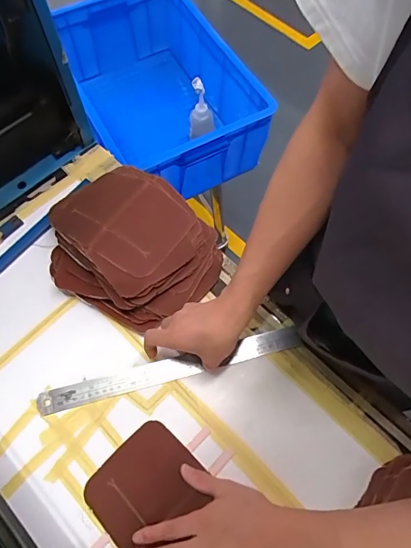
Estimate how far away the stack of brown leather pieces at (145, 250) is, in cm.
59.2
